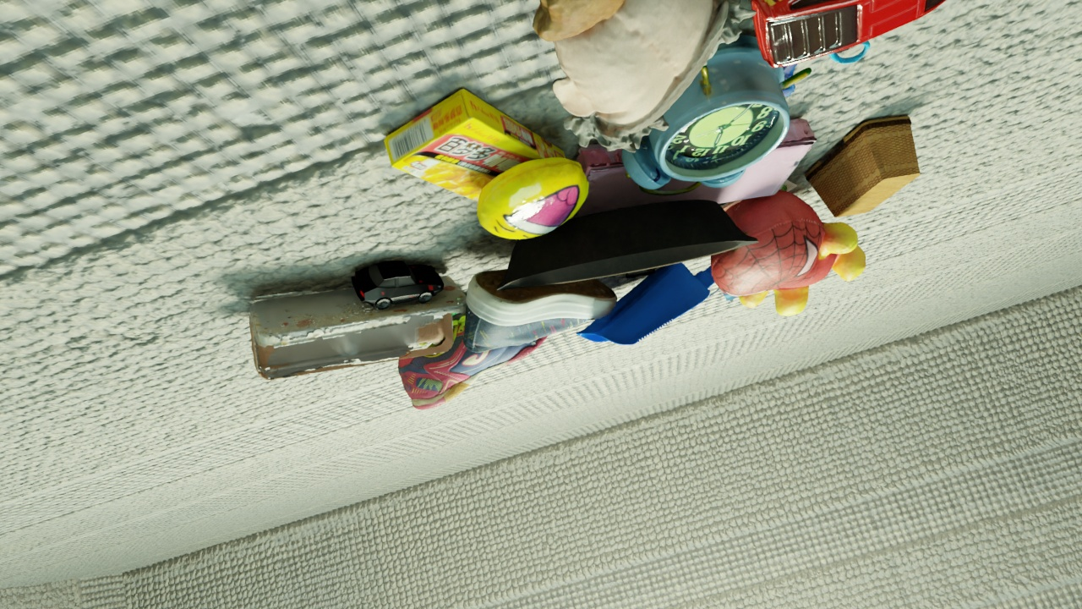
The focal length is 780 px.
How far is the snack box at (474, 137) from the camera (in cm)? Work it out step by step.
Opposite edges: (385, 138), (564, 156)
Actual span across the line of sight ≈ 14.1 cm
Apparent span = √((564 − 385)² + (156 − 138)²) = 180 px
Distance = focal length × actual span ÷ apparent span = 780 × 14.1 ÷ 180 = 61.1 cm
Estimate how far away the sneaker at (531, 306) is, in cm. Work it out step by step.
Opposite edges: (466, 315), (614, 293)
Actual span across the line of sight ≈ 16.8 cm
Apparent span = √((614 − 466)² + (315 − 293)²) = 150 px
Distance = focal length × actual span ÷ apparent span = 780 × 16.8 ÷ 150 = 87.4 cm
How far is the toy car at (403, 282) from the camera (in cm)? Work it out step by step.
Opposite edges: (354, 289), (440, 276)
Actual span across the line of sight ≈ 8.9 cm
Apparent span = √((440 − 354)² + (289 − 276)²) = 87 px
Distance = focal length × actual span ÷ apparent span = 780 × 8.9 ÷ 87 = 79.8 cm
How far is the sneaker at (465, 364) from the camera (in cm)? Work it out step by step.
Opposite edges: (418, 409), (543, 337)
Actual span across the line of sight ≈ 19.1 cm
Apparent span = √((543 − 418)² + (409 − 337)²) = 144 px
Distance = focal length × actual span ÷ apparent span = 780 × 19.1 ÷ 144 = 103.5 cm
